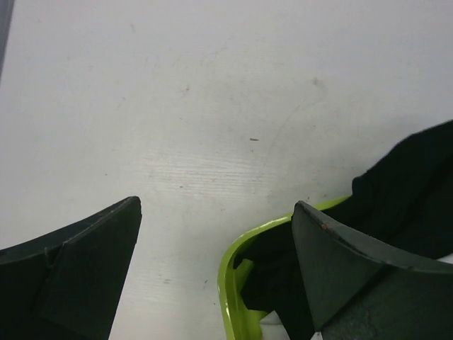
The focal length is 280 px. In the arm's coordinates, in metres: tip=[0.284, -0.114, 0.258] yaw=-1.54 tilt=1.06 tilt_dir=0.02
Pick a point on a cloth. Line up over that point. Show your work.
Cloth: pixel (398, 205)
Spot straight below the gripper: (218, 215)
Gap right in the picture ≈ 0.184 m
Gap up in the picture ≈ 0.010 m
Picture right, in the arm's axes = (cos(yaw), sin(yaw)) = (cos(-1.54), sin(-1.54)) = (0.031, -1.000)
Picture up, in the arm's axes = (-sin(yaw), cos(yaw)) = (1.000, 0.031)
Move = gap right × picture right + gap up × picture up = 0.184 × (0.031, -1.000) + 0.010 × (1.000, 0.031) = (0.016, -0.184) m
Target = tip + move = (0.284, -0.114) + (0.016, -0.184) = (0.300, -0.298) m
Distance to move = √(0.016² + (-0.184)²) = 0.185 m
Lined up before moving (within 0.02 m)? 0.185 ≥ 0.02, so no
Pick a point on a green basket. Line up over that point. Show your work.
Green basket: pixel (241, 321)
Spot straight below the gripper: (218, 215)
Gap right in the picture ≈ 0.031 m
Gap up in the picture ≈ -0.131 m
Picture right, in the arm's axes = (cos(yaw), sin(yaw)) = (cos(-1.54), sin(-1.54)) = (0.031, -1.000)
Picture up, in the arm's axes = (-sin(yaw), cos(yaw)) = (1.000, 0.031)
Move = gap right × picture right + gap up × picture up = 0.031 × (0.031, -1.000) + (-0.131) × (1.000, 0.031) = (-0.130, -0.035) m
Target = tip + move = (0.284, -0.114) + (-0.130, -0.035) = (0.154, -0.149) m
Distance to move = √((-0.130)² + (-0.035)²) = 0.135 m
Lined up before moving (within 0.02 m)? 0.135 ≥ 0.02, so no
